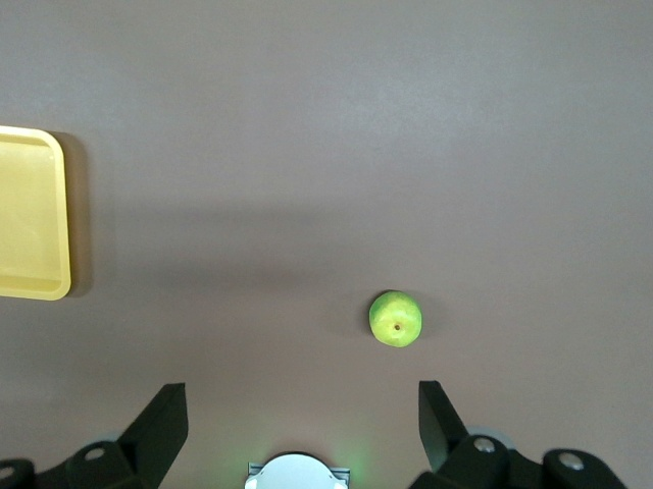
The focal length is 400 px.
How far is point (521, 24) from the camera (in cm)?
53.8
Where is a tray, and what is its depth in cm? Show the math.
Pixel: (36, 214)
Edge pixels: (36, 129), (36, 299)
Size in the image = 299 − 129 = 170 px
Physical size ≈ 26.7 cm
Distance from the camera = focal length × physical size / size in the image = 400 × 26.7 / 170 = 62.8 cm
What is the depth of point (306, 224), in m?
0.62
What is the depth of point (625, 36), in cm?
53.8
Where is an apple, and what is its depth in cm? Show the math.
Pixel: (394, 318)
Edge pixels: (395, 290), (395, 346)
Size in the image = 346 − 290 = 56 px
Physical size ≈ 8.5 cm
Distance from the camera = focal length × physical size / size in the image = 400 × 8.5 / 56 = 60.7 cm
